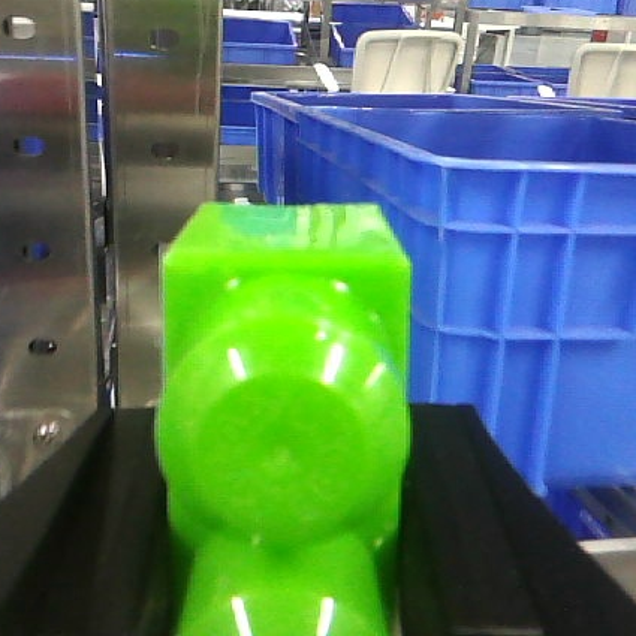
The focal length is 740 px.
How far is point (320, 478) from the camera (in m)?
0.083
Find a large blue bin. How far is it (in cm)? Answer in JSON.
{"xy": [529, 262], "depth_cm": 33.2}
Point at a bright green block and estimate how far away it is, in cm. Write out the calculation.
Pixel: (286, 292)
Opposite edges: (156, 419), (409, 419)
Span in the image = 409 - 156 = 253 px
True span ~ 2.9 cm
Distance = focal length * true span / span in the image = 740 * 2.9 / 253 = 8.5 cm
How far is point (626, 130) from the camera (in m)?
0.723
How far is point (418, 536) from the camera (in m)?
0.084
